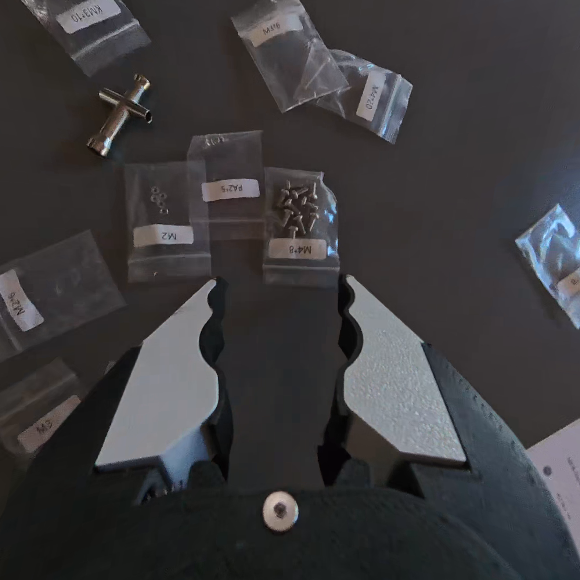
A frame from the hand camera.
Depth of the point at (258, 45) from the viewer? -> 6.7 inches.
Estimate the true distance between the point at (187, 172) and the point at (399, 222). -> 4.7 inches.
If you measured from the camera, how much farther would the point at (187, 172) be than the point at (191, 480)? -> 4.0 inches.
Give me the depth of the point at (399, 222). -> 6.7 inches.
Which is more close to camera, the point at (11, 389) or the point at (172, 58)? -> The point at (11, 389).
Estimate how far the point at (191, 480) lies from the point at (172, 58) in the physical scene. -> 7.8 inches.
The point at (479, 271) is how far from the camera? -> 6.8 inches.
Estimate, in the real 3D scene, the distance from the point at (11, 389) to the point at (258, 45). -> 8.5 inches.
